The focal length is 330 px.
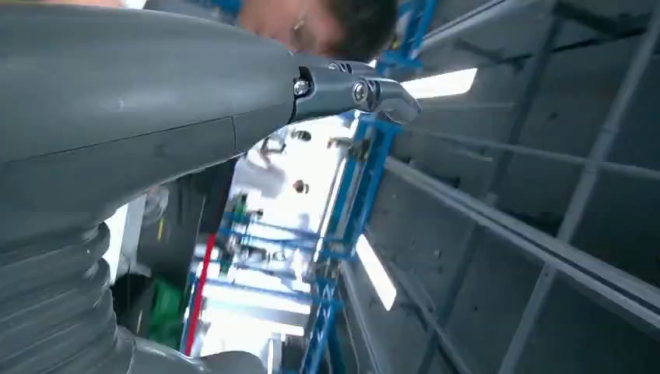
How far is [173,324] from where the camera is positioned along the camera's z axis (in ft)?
8.527

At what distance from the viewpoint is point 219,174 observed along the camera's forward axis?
1435 mm

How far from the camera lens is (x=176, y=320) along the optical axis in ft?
8.563

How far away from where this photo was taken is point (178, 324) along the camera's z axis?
261.5 cm
